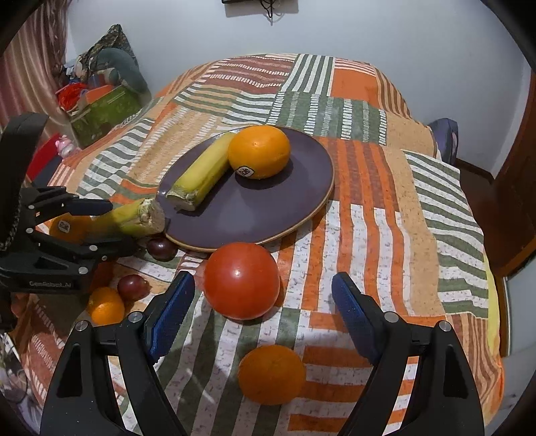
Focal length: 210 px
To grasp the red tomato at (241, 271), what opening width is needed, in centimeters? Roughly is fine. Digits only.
4
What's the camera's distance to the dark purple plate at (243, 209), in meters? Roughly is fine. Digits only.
0.19
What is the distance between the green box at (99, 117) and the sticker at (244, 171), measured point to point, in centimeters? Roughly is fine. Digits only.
143
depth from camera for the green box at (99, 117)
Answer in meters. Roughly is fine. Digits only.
0.91
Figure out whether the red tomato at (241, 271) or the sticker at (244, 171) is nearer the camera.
red tomato
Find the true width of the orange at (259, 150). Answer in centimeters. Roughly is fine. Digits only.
6
